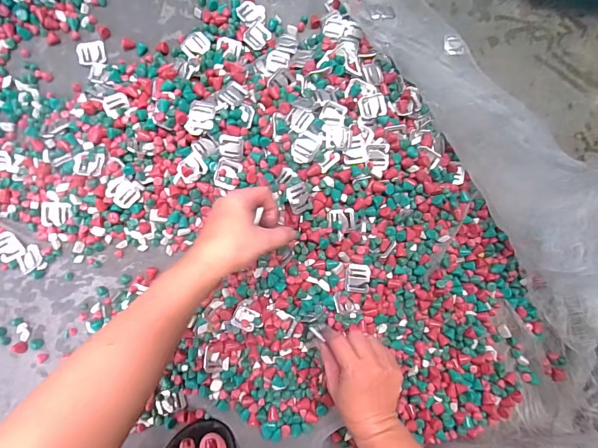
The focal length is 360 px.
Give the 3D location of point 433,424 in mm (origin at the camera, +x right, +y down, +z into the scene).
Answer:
(170, 254, 458)

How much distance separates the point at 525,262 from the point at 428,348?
0.168m

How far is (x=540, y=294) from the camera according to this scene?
0.490 metres

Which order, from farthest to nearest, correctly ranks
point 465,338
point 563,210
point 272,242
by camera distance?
point 465,338 → point 563,210 → point 272,242

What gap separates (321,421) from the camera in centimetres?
45.5

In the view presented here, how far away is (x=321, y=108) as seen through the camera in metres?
0.463

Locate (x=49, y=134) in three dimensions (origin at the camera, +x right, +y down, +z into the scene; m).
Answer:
(-0.325, -0.117, 0.473)

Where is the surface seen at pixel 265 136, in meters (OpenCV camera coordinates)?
(-0.042, -0.111, 0.456)

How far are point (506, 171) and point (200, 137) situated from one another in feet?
1.267

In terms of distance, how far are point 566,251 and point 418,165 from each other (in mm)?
197

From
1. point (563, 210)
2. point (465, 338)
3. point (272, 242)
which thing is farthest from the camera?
point (465, 338)

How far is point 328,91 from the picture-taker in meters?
0.480

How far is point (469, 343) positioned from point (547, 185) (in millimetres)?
225

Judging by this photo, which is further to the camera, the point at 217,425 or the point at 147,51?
the point at 147,51

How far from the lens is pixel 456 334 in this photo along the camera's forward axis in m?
0.488

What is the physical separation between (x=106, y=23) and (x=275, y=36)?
23.7 centimetres

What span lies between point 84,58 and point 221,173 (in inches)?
10.06

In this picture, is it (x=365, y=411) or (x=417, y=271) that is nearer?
(x=365, y=411)

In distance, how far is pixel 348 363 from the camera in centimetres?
38.3

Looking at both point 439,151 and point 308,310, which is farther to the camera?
point 439,151

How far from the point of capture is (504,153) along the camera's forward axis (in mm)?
446

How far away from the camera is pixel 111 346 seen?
270mm

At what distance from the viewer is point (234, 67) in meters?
0.475
